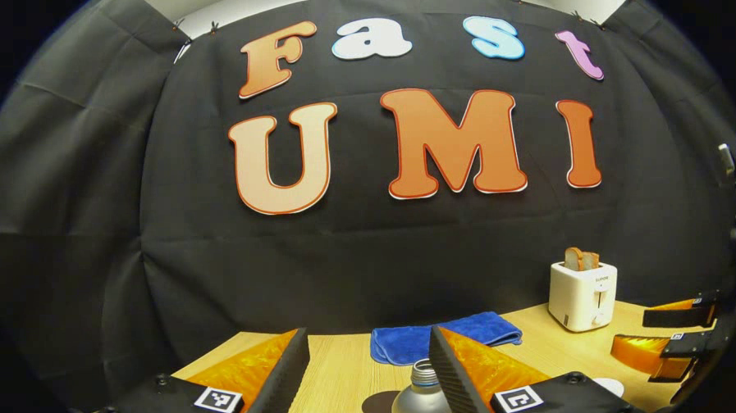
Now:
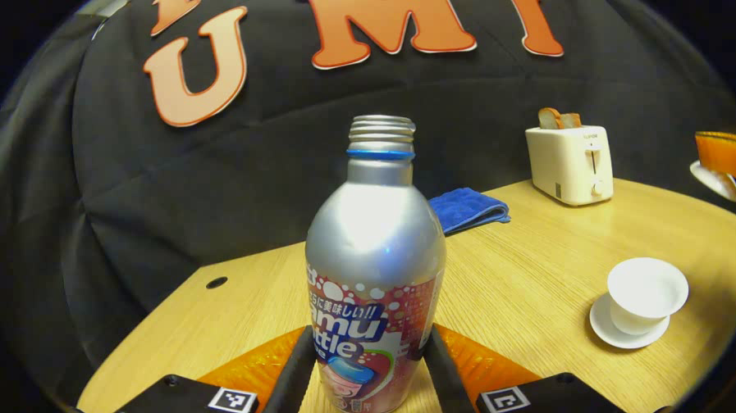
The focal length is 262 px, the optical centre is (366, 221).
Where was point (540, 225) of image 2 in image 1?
[544, 348]
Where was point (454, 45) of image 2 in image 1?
[508, 185]
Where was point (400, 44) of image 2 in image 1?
[464, 182]
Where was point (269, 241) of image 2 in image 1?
[313, 329]
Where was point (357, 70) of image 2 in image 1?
[424, 204]
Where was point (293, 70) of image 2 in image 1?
[370, 190]
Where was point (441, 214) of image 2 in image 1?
[468, 334]
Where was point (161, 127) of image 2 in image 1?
[237, 203]
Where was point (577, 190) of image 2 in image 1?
[580, 321]
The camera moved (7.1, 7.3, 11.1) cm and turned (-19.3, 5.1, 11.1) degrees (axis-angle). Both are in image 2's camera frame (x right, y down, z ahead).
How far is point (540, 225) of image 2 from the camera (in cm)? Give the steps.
Match in image 1: (544, 348)
Lens distortion: too large to triangulate
Estimated depth ~ 36.4 cm
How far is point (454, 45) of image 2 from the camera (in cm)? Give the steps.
Match in image 1: (508, 185)
Lens distortion: too large to triangulate
Estimated depth ~ 41.5 cm
